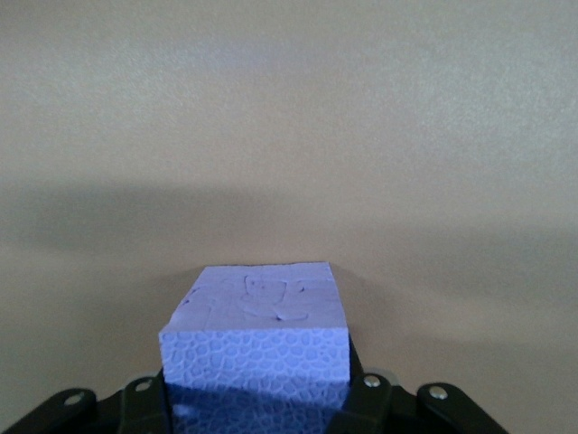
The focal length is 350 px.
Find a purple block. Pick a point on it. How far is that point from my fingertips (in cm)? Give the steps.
Where the fingertips would meet: at (268, 345), depth ≈ 16.4 cm
Purple block: at (256, 339), depth ≈ 10.8 cm
Forward = object depth - fingertip depth = 10.8 - 16.4 = -5.6 cm
Right of the fingertips ≈ 0.0 cm
Down from the fingertips ≈ -2.2 cm
Total distance = sqrt(forward^2 + right^2 + down^2) = sqrt((-5.6)^2 + 0.0^2 + (-2.2)^2) = 6.0 cm
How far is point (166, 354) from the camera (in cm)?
11.0
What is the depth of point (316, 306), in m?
0.12
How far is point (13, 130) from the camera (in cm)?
16.2
